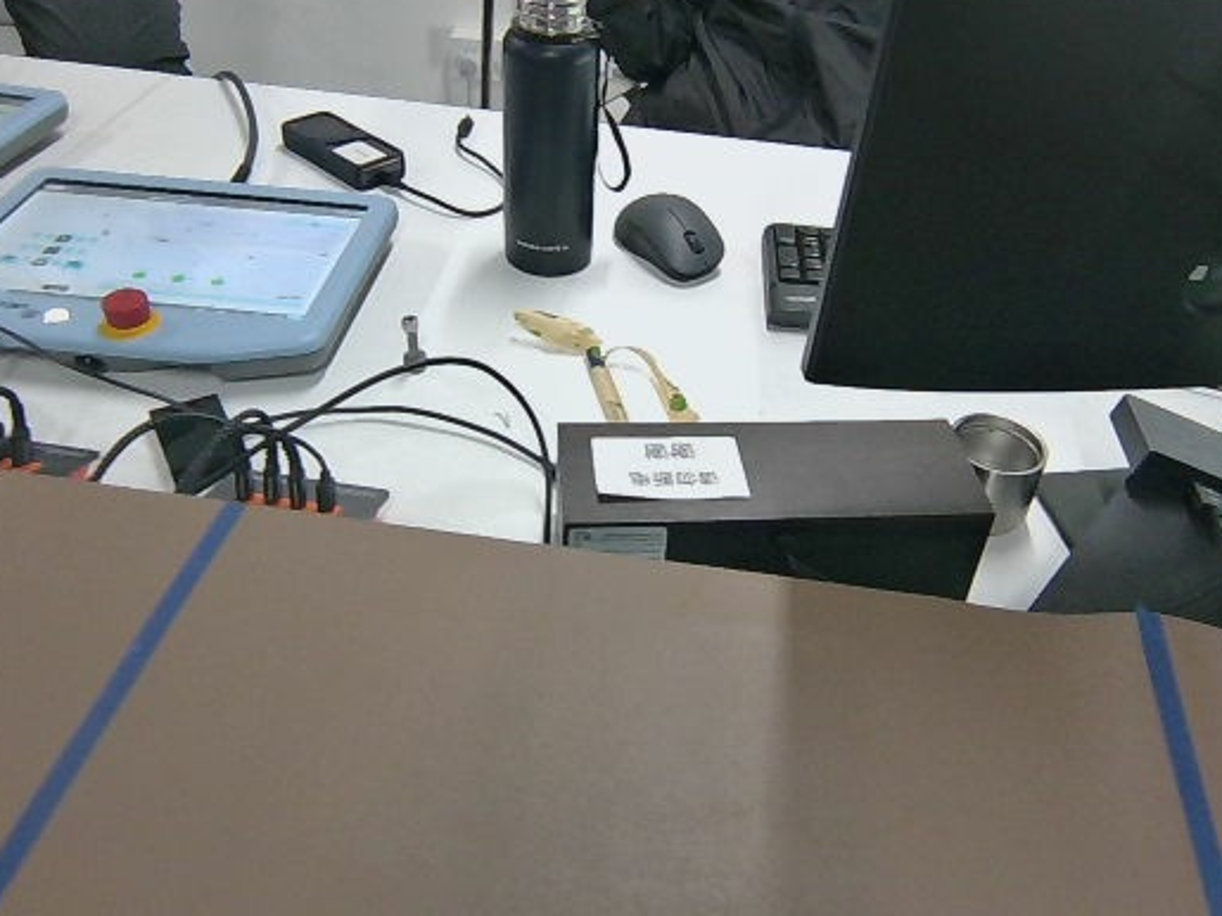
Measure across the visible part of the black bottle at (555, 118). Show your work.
True size ≈ 6.7 cm
Endpoints: (504, 118), (596, 118)
Apparent size = 596 − 504 = 92 px
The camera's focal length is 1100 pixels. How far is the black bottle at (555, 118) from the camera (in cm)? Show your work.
Depth = focal length × true size / apparent size = 1100 × 6.7 / 92 = 80.1 cm
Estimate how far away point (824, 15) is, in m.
1.261
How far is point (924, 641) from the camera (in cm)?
45.1
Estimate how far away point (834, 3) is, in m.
1.290
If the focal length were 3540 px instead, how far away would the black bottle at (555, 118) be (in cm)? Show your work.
Depth = focal length × true size / apparent size = 3540 × 6.7 / 92 = 257.8 cm
